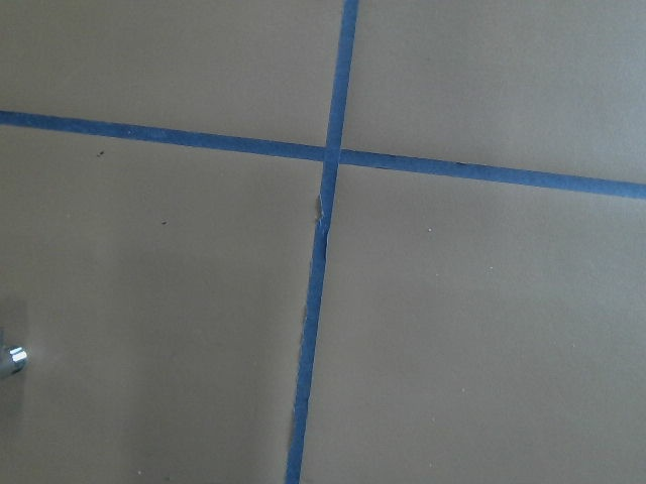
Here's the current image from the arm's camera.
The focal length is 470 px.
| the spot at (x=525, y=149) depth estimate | 32.3 cm |
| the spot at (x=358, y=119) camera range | 32.4 cm |
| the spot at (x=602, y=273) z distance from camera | 32.4 cm |
